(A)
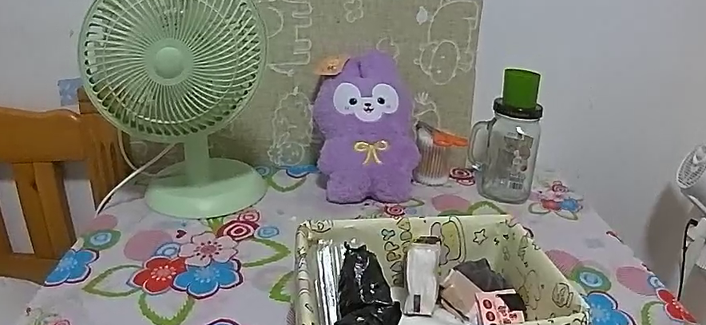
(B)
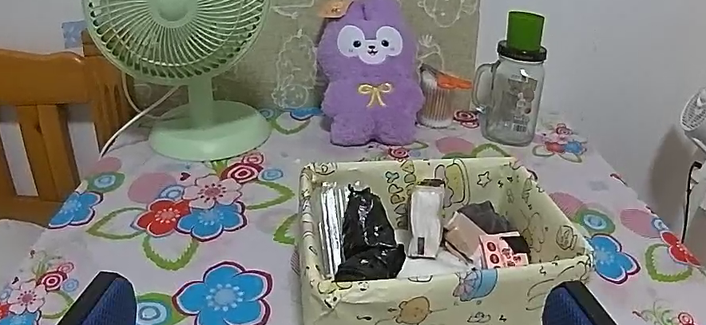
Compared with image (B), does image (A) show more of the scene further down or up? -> up
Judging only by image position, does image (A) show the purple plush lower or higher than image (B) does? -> lower
